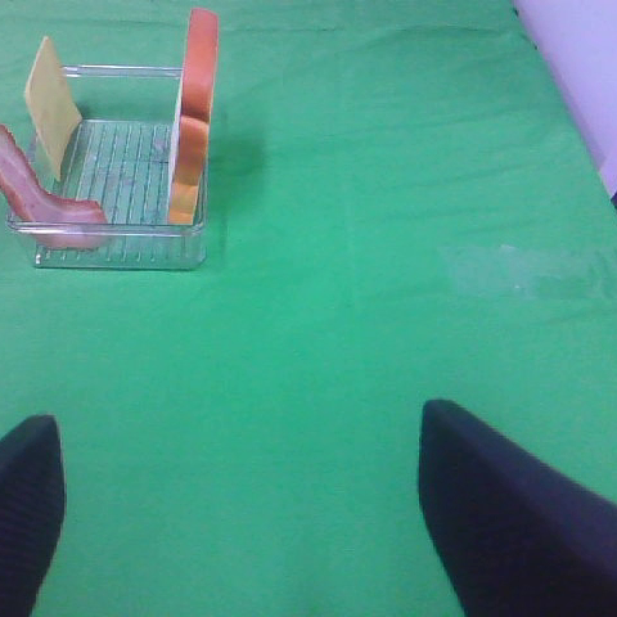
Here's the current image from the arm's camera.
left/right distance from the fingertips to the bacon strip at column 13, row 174 left by 13.9 cm
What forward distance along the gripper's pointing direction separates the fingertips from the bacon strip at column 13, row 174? 33.3 cm
